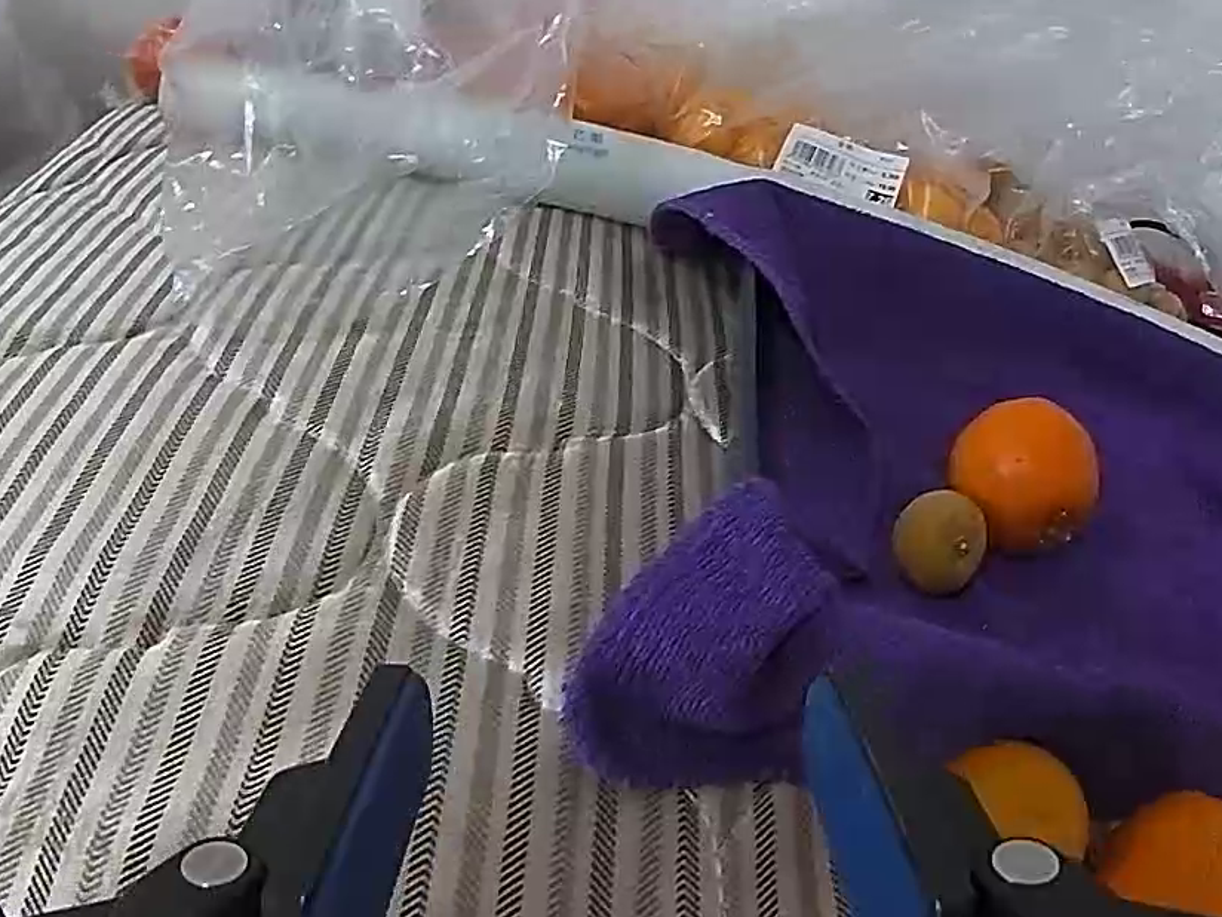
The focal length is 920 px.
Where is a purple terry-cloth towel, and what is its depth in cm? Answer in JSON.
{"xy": [1190, 646], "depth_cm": 22.8}
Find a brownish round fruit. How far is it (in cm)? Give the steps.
Position in the image: (942, 533)
Edges: (915, 587), (962, 494)
Size in pixels = √((962 - 915)² + (587 - 494)²) = 104 px
Actual size ≈ 2.6 cm
Depth = focal length · actual size / size in pixels = 920 · 2.6 / 104 = 23.0 cm
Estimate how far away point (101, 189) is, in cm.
28.6
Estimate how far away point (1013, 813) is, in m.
0.15
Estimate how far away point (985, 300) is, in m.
0.32
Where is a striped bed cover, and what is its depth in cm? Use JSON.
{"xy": [77, 560], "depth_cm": 17.0}
